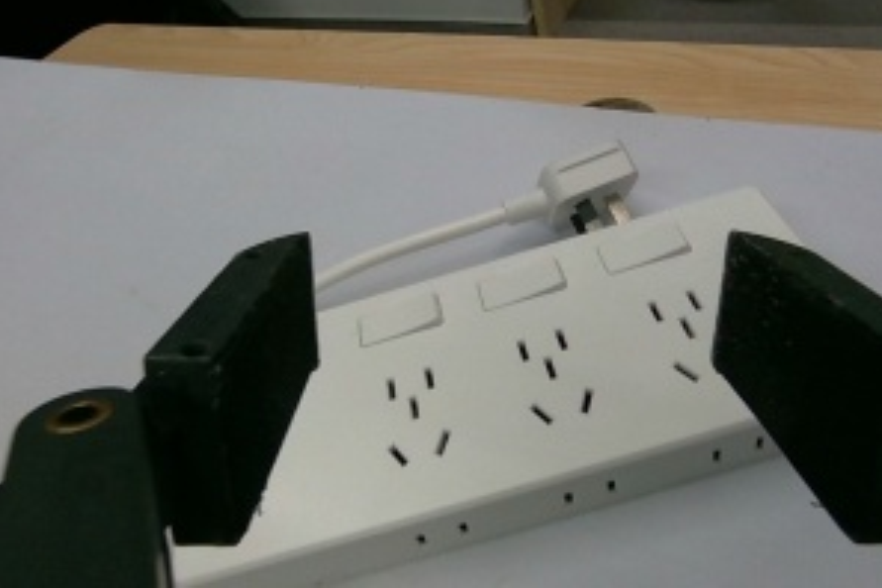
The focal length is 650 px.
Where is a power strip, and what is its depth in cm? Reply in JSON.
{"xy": [518, 399], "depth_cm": 19.4}
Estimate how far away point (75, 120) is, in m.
0.454
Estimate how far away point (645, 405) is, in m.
0.184
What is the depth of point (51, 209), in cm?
37.8
